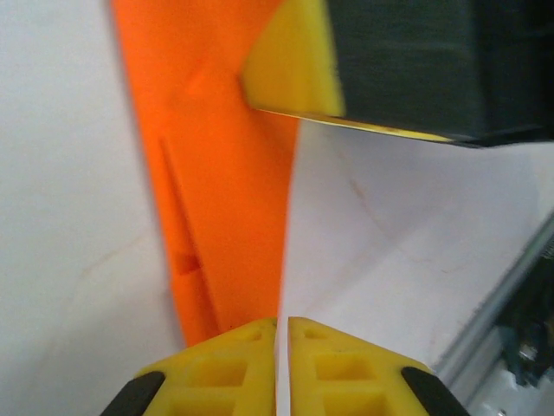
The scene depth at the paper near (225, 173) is 11.1 cm.
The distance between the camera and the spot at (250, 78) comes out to 10.6 cm.
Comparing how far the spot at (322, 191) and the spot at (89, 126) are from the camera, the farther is the spot at (322, 191).
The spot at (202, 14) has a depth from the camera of 10.2 cm.
